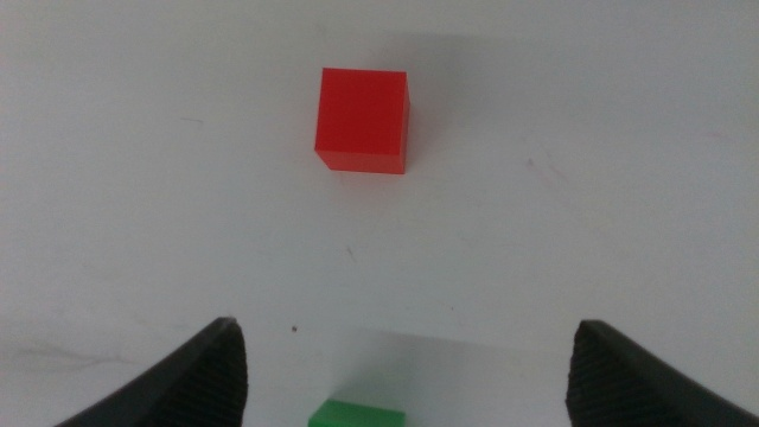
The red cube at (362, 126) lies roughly 20 cm from the fingertips.
